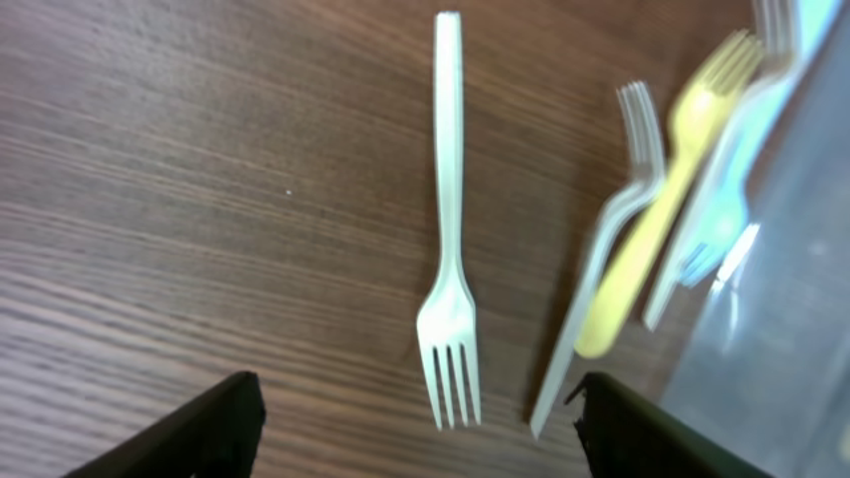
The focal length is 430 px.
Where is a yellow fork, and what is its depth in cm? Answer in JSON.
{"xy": [712, 90], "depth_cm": 19.7}
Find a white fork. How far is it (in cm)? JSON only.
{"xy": [446, 312], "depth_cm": 18.8}
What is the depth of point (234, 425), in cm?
8.2
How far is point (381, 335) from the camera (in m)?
0.188
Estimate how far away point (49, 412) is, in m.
0.163
